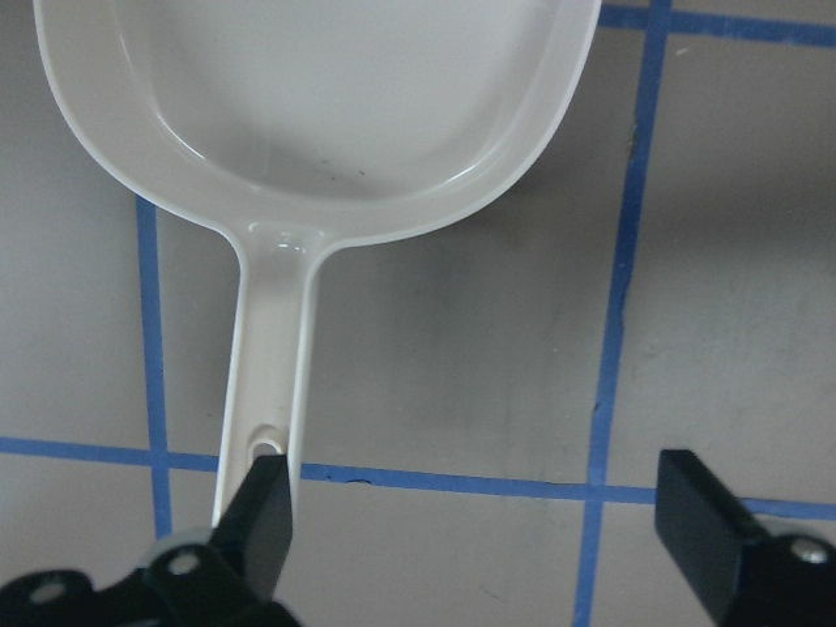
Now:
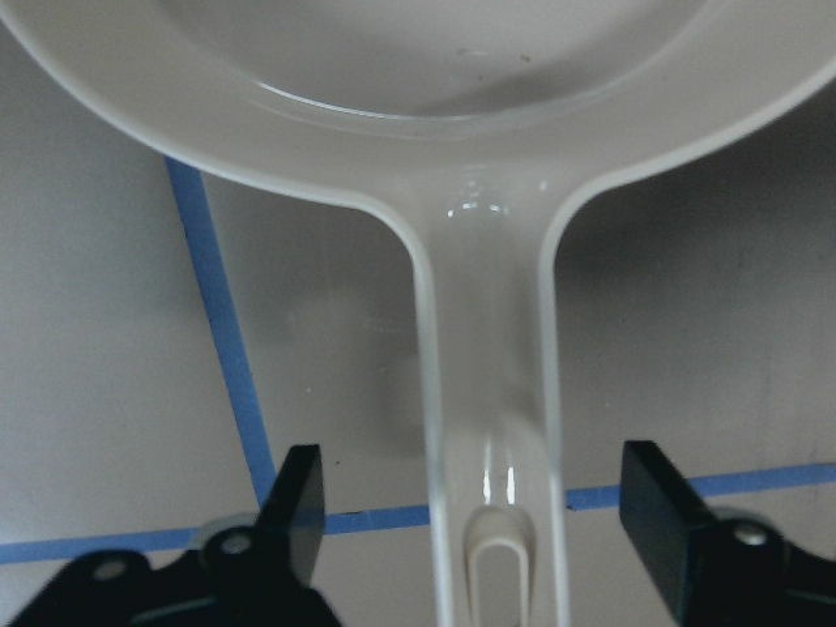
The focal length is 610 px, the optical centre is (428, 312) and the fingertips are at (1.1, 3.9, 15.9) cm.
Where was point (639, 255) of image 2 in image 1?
[427, 308]
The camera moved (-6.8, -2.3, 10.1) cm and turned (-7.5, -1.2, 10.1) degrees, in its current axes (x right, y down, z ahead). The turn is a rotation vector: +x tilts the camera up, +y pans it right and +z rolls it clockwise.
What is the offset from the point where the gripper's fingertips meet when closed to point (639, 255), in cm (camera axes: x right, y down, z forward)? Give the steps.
Same point in image 1: (427, 308)
Lens distortion: small
With the camera's turn undone = (427, 308) rotated by (7.5, 1.2, -10.1) degrees = (432, 227)
Parallax in x = 432 - 639 = -207 px
Pixels from centre = 432 - 428 = 4 px
Depth = (focal length * move right - pixels from centre * move ahead) / parallax = (610 * (-6.8) - 4 * 10.1) / (-207) = (-4148 - 40.4) / (-207) = -4188.4 / (-207) = 20.2 cm
Right of the camera = (x - centre x) * depth / focal length = (639 - 428) * 20.2 / 610 = 7.0 cm
Down from the camera = (y - centre y) * depth / focal length = (255 - 312) * 20.2 / 610 = -1.9 cm
Offset = (right, down, depth) - fingertips = (7.0, -1.9, 20.2) - (1.1, 3.9, 15.9) = (5.9, -5.8, 4.3) cm
Is that point where the fingertips would close? no
